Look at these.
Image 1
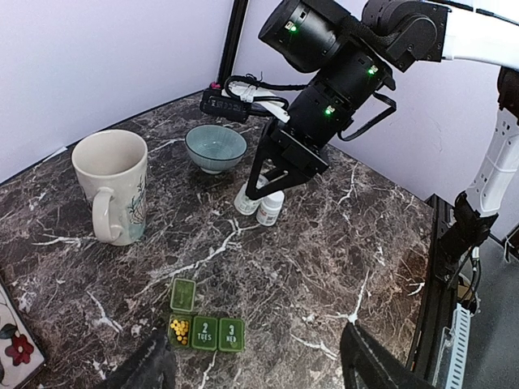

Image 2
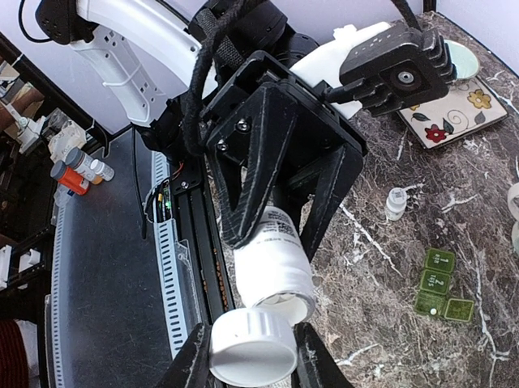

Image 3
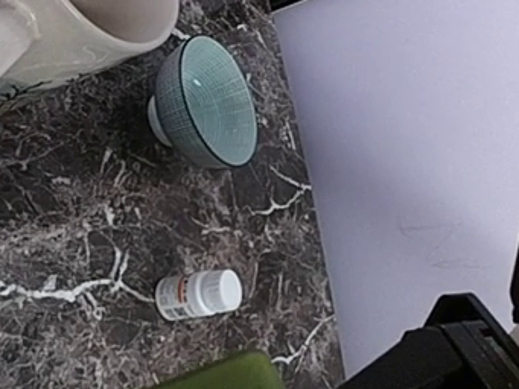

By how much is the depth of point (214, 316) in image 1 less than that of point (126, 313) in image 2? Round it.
13 cm
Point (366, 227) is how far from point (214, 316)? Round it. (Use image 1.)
around 33 cm
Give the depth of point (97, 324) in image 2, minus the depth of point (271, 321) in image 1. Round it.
13 cm
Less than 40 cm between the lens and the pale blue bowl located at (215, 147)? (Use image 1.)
no
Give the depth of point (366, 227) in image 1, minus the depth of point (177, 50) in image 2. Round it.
26 cm
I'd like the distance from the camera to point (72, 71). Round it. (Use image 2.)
around 53 cm
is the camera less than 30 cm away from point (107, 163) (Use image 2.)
no
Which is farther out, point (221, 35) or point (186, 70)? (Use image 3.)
point (221, 35)
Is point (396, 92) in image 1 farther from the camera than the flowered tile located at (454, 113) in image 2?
yes
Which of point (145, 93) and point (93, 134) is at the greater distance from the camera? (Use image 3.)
point (145, 93)
